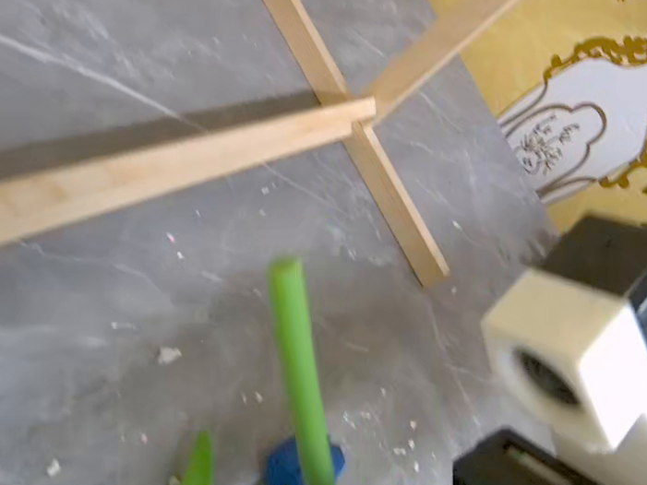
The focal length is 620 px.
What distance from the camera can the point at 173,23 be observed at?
1.403ft

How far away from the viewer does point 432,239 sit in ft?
1.580

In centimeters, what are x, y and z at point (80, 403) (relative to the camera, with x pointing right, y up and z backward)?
(-10.9, -6.8, -29.2)

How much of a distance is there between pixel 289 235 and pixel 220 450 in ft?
0.467

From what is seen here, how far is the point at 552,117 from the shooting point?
722 millimetres

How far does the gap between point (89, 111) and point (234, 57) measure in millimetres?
131

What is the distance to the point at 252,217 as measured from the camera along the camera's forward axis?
40.3 cm

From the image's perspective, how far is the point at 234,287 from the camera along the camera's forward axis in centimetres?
37.2

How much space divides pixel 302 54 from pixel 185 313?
0.787ft

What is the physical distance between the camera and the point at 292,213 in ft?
1.400

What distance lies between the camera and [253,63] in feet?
1.523

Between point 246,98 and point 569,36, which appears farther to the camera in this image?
point 569,36

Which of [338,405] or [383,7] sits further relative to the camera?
[383,7]

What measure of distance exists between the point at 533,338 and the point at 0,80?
0.999ft

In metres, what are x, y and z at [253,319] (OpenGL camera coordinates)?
(-0.040, -0.042, -0.370)

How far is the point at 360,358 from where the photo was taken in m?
0.414

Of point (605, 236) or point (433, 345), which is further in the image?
point (433, 345)

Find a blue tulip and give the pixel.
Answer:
(294,467)
